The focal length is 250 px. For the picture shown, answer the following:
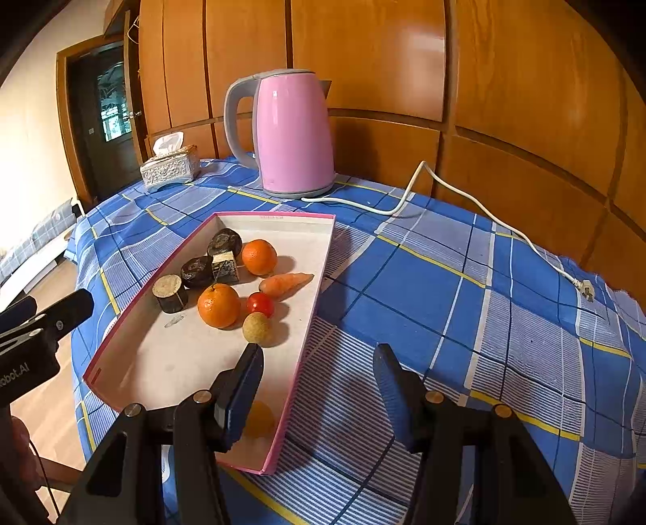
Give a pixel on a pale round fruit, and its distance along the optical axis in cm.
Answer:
(256, 328), 18.6 cm

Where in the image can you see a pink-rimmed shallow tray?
[319, 258]

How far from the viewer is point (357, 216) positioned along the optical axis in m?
0.361

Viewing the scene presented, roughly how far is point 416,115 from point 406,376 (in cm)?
47.9

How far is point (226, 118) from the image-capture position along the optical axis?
34.2cm

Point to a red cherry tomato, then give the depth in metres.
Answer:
[260, 303], 0.208 metres

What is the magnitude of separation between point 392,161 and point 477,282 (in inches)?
12.62

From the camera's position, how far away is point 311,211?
38.2 centimetres

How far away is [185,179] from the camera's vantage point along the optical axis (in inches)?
23.24

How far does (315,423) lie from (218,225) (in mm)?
301

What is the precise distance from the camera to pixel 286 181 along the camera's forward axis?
0.402m

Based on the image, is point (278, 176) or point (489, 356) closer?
point (489, 356)

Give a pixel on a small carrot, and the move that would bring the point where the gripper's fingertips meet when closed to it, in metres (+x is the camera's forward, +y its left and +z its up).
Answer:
(286,282), offset (0.108, 0.031, 0.036)

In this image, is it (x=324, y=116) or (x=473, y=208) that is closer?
(x=324, y=116)

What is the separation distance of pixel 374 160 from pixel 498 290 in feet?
1.208

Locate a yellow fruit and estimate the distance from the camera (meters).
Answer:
(258, 418), 0.146 meters

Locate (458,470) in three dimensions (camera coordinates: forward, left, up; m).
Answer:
(0.041, -0.036, -0.048)

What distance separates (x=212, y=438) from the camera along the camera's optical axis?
0.060 metres

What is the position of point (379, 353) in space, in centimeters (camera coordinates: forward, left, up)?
(10.6, -2.7, -3.2)

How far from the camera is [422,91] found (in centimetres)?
33.0

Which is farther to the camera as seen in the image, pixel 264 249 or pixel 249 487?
pixel 264 249

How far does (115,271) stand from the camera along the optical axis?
0.946ft

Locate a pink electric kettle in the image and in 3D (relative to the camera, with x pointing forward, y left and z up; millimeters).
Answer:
(292,133), at (350, 41, 241)
